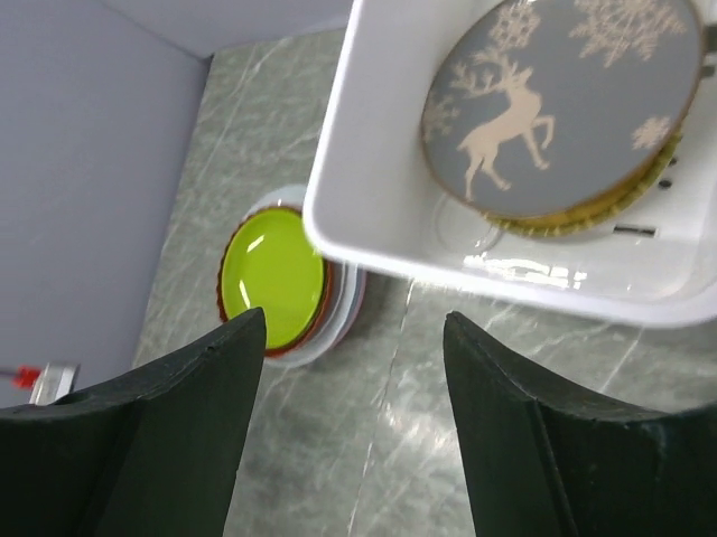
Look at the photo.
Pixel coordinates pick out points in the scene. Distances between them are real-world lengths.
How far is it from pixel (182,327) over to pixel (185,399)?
~66.9 cm
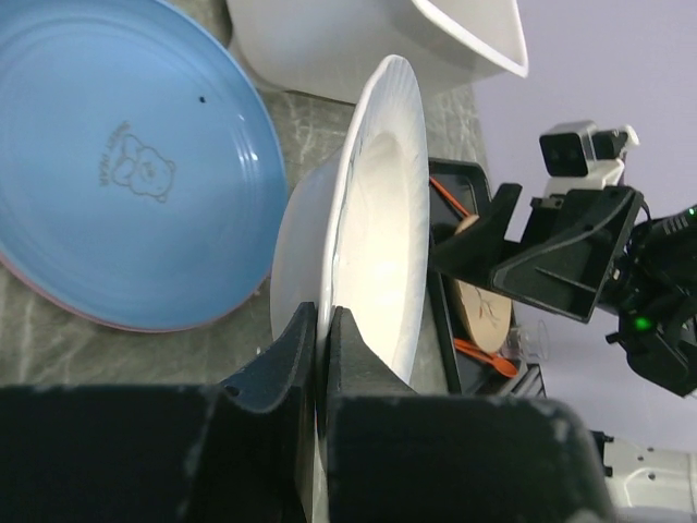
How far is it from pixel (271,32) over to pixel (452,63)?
~14.6 cm
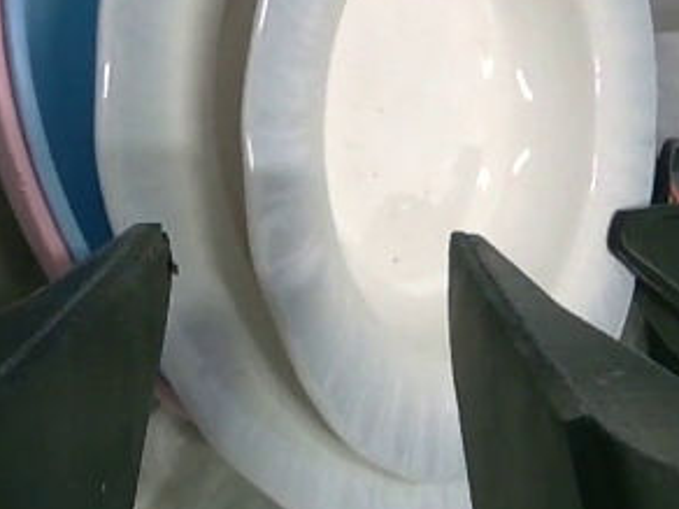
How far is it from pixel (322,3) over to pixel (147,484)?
~12.0 cm
